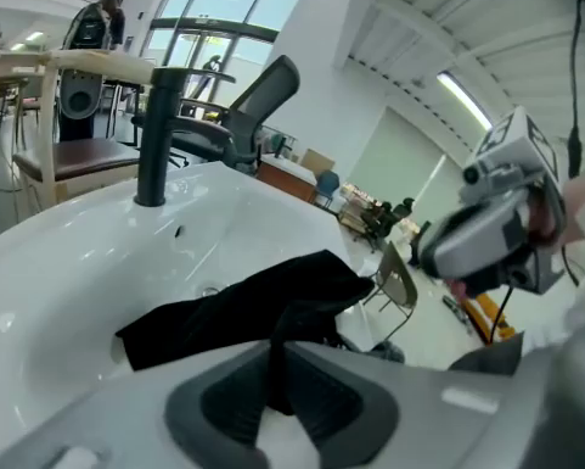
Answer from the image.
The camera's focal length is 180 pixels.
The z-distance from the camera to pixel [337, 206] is 4.17m.
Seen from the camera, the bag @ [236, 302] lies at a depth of 0.19m.
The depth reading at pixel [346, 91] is 3.16m.
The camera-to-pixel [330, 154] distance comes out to 3.70m.
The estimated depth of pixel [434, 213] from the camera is 4.10m.
